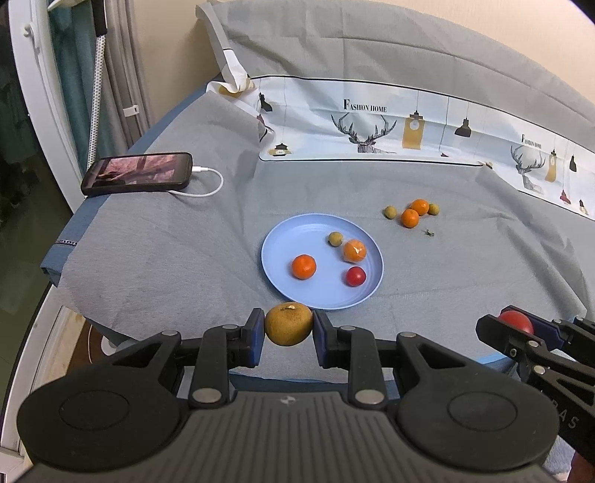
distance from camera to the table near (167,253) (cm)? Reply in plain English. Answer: The camera depth at the table near (167,253) is 29.7 centimeters.
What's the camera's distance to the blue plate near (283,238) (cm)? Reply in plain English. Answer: From where the picture was taken, the blue plate near (283,238) is about 47.4 centimeters away.
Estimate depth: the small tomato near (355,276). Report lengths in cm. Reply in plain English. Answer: Seen from the camera, the small tomato near (355,276) lies at a depth of 41.7 centimeters.
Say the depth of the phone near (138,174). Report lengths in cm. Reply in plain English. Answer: In this image, the depth of the phone near (138,174) is roughly 32.7 centimeters.
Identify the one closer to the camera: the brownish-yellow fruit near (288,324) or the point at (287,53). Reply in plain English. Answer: Of the brownish-yellow fruit near (288,324) and the point at (287,53), the one in front from the camera's view is the brownish-yellow fruit near (288,324).
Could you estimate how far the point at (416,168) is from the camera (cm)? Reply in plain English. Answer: The camera depth at the point at (416,168) is 64.5 centimeters.
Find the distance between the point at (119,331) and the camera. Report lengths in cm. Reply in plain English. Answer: The point at (119,331) is at a depth of 22.4 centimeters.
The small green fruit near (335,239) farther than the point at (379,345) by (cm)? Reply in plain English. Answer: From the viewpoint, the small green fruit near (335,239) is farther than the point at (379,345) by approximately 37.3 centimeters.
